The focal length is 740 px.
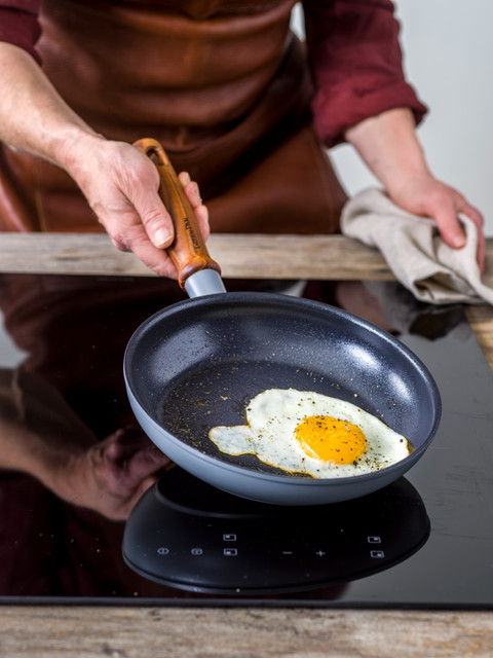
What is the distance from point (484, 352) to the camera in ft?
3.51

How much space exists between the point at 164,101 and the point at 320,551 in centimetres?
98

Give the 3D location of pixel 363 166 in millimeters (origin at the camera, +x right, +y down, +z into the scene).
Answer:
(516, -721, 3262)

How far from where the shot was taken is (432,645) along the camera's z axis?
589 mm

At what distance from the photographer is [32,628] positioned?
0.58m

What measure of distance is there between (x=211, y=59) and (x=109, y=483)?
0.90 meters

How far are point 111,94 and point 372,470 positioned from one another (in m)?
0.93

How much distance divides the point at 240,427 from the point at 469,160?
276 centimetres

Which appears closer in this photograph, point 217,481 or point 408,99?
point 217,481

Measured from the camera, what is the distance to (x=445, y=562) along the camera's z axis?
669 mm

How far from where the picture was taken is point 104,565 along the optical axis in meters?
0.64

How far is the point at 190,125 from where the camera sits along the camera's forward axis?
143 cm

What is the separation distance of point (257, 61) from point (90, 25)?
0.32 metres

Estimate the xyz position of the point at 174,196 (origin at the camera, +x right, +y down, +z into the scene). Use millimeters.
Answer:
(-96, -175, 976)

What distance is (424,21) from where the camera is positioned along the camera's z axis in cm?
294

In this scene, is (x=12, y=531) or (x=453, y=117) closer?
(x=12, y=531)

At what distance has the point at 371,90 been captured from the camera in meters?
1.43

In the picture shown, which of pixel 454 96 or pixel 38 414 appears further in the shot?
pixel 454 96

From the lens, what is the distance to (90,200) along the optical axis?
1052mm

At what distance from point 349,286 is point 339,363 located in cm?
31

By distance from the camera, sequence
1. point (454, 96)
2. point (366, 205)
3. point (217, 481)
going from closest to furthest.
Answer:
point (217, 481) → point (366, 205) → point (454, 96)

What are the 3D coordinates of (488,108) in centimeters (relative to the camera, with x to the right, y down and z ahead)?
(102, -93, 310)

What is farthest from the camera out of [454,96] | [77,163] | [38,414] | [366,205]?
[454,96]
